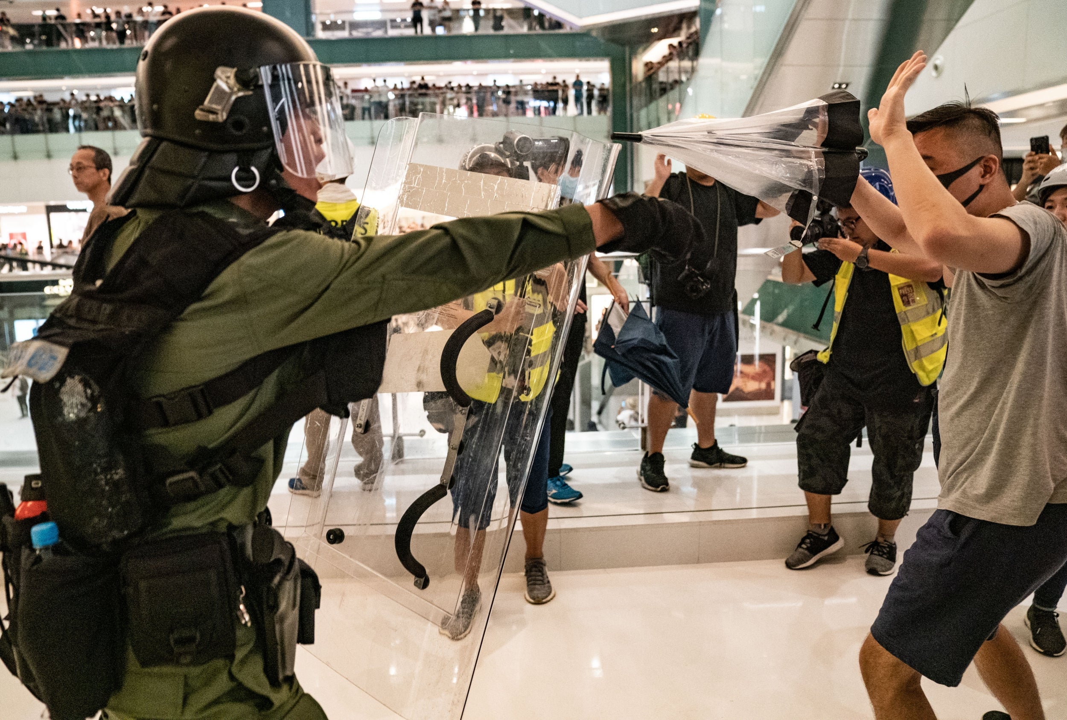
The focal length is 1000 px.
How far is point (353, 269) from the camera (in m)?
1.46
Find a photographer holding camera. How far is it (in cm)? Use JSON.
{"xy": [869, 380], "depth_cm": 339.1}
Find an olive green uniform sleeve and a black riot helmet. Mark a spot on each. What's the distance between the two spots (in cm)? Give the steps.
Olive green uniform sleeve: at (398, 269), depth: about 146.7 cm
Black riot helmet: at (231, 111), depth: about 155.1 cm
Offset in the image plane: about 36.9 cm
Depth offset = 155.1 - 146.7 = 8.4 cm
Distance = sqrt(offset in the image plane^2 + depth offset^2) = sqrt(36.9^2 + 8.4^2) = 37.8 cm
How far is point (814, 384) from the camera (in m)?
3.63
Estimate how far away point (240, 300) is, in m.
1.45
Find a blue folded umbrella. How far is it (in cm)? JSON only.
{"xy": [640, 354], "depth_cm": 379.0}
